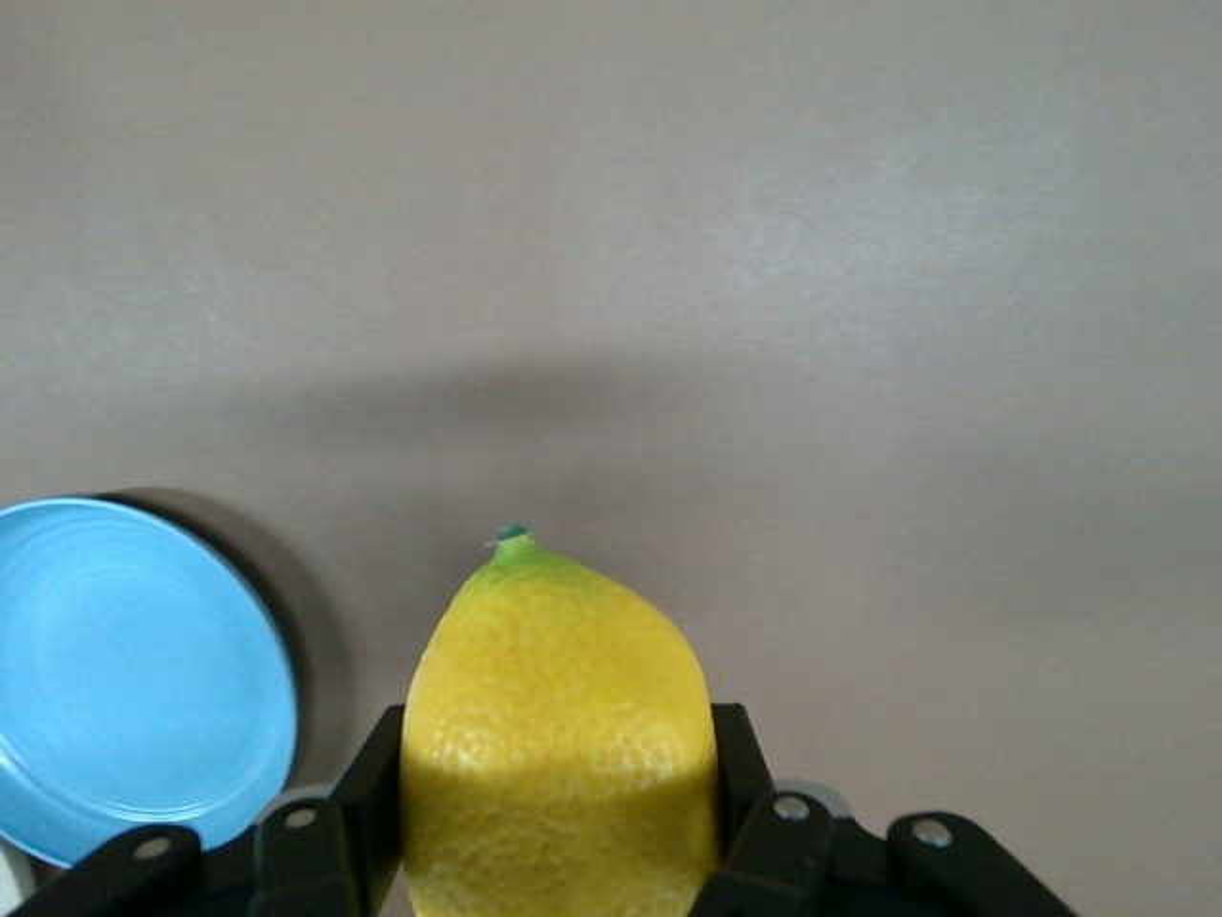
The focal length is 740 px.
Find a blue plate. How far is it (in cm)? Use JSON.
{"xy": [149, 698], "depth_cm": 37.3}
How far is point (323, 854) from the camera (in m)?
0.101
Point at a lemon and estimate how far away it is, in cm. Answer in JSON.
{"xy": [558, 774], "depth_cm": 11.1}
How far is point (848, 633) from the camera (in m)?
0.342
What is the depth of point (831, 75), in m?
0.299
